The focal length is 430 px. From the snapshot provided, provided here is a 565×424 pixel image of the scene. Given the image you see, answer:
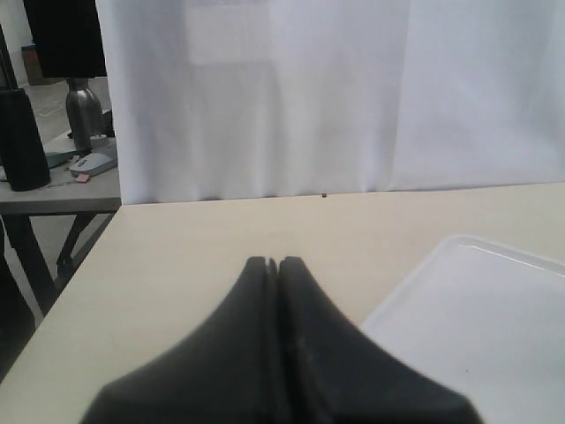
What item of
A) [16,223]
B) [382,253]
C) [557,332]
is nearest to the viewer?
[557,332]

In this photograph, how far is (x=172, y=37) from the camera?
1.946 ft

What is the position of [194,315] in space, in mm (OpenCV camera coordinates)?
(-89, 127, 450)

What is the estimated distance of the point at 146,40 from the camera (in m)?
0.594

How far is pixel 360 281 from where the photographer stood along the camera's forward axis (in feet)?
1.585

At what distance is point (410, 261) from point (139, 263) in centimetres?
33.2

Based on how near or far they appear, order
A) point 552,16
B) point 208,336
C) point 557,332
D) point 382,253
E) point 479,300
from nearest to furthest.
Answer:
1. point 208,336
2. point 557,332
3. point 479,300
4. point 382,253
5. point 552,16

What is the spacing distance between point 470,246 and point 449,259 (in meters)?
0.041

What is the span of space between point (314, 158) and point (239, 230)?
0.548 ft

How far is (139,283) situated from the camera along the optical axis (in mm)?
508

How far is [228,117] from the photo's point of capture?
2.112 ft

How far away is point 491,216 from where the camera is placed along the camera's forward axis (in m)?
0.595

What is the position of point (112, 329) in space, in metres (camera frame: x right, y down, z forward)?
(-0.169, 0.137, 0.440)

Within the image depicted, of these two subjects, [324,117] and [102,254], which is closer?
[102,254]

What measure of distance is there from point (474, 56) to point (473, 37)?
0.027 m

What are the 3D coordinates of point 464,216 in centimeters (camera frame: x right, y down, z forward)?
(25.2, 3.4, 59.9)

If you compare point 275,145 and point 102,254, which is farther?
point 275,145

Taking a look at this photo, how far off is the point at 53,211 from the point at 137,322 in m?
0.602

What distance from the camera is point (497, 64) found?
62.1 cm

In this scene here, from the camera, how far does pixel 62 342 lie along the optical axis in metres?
0.428

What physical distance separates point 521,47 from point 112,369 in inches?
25.31

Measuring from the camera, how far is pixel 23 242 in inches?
39.19
